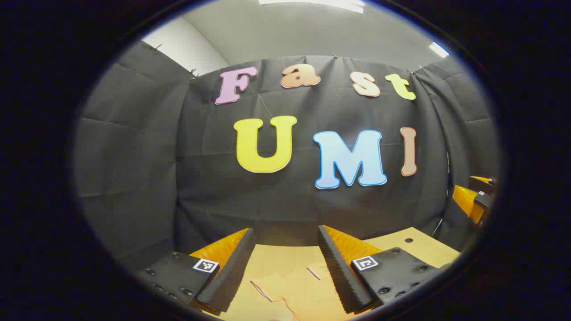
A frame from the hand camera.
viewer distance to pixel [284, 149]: 772 mm
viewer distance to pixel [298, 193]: 721 mm
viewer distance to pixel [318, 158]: 738 mm
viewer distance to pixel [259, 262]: 524 mm
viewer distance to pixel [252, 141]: 794 mm
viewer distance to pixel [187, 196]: 788 mm
